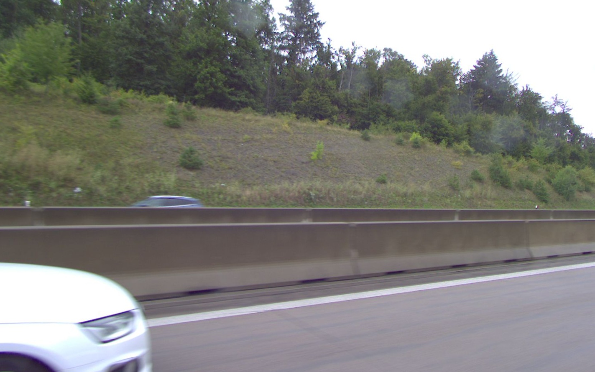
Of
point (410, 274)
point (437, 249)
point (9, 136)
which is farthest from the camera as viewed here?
point (9, 136)

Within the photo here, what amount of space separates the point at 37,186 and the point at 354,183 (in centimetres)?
2533

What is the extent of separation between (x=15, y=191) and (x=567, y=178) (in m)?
72.0

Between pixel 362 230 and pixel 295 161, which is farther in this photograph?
pixel 295 161

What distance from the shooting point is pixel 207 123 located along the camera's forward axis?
40251 millimetres

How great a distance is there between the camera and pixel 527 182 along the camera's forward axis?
6213cm

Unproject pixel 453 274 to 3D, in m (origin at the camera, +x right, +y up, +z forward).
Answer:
(3.09, -1.69, 8.13)

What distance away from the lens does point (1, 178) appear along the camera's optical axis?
80.0 ft

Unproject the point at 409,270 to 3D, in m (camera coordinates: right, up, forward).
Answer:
(2.32, -1.69, 8.51)

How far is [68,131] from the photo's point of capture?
102ft

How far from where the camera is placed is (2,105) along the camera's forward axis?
30851 millimetres

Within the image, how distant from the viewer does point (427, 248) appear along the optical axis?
358 inches

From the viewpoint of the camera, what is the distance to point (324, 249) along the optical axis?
7594mm

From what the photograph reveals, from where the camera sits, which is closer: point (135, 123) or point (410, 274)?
point (410, 274)

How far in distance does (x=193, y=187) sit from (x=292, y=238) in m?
24.5

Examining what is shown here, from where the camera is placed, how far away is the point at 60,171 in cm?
2596

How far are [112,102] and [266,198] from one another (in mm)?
16296

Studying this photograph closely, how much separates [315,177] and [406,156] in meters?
19.5

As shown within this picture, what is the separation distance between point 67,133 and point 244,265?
29522 millimetres

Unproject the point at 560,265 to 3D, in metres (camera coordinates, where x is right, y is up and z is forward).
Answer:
(6.17, -1.80, 9.70)

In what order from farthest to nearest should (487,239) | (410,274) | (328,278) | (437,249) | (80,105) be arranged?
(80,105)
(487,239)
(437,249)
(410,274)
(328,278)

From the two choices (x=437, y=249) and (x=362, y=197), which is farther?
(x=362, y=197)

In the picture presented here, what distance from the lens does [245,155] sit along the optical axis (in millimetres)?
37693
